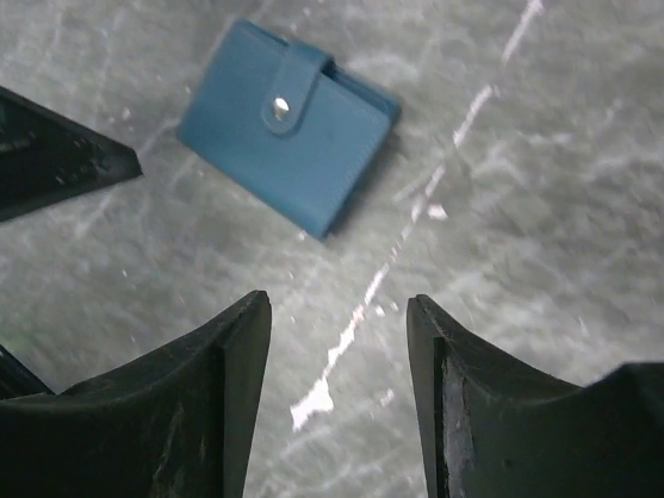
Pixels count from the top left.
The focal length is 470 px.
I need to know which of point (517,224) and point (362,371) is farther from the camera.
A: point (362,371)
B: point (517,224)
A
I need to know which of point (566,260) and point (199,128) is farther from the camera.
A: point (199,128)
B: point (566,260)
A
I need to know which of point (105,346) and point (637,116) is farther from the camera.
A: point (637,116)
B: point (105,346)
B
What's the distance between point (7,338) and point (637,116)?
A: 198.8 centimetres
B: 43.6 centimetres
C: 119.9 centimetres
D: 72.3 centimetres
B
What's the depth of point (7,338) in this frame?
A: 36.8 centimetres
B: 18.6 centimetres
A
